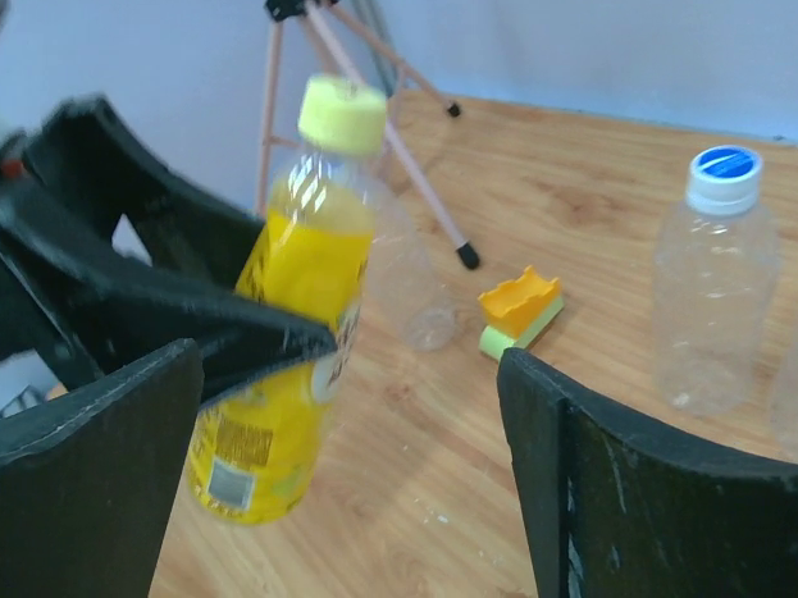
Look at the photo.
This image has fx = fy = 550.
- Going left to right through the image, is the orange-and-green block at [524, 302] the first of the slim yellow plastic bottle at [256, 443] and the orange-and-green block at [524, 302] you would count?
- No.
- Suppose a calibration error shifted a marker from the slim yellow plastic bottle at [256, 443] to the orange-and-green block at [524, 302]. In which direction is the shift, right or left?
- Right.
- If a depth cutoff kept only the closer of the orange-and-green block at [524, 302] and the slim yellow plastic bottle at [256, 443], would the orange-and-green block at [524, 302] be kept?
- No.
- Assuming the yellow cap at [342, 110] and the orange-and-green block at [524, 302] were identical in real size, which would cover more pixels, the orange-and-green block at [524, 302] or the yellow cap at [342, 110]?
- The yellow cap.
